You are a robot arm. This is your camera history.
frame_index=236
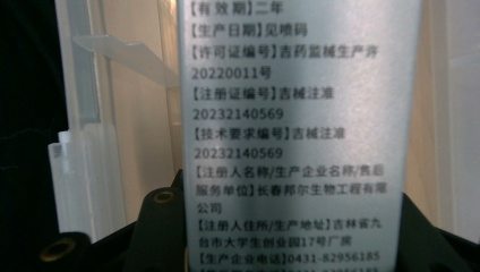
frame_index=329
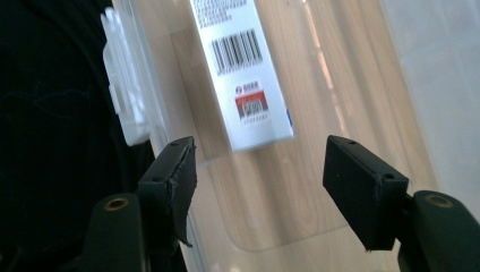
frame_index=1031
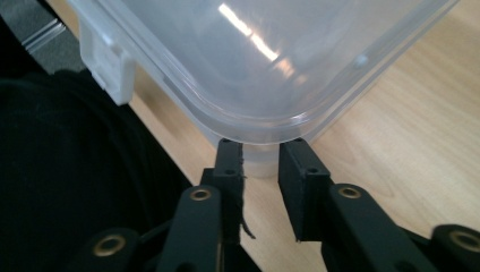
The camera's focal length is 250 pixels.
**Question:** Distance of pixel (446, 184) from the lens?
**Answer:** 19.8 cm

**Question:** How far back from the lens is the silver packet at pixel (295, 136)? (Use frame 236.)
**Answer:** 5.5 cm

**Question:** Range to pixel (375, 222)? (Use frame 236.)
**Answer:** 5.8 cm

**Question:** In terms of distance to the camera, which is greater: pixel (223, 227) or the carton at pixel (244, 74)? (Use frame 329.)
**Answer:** pixel (223, 227)

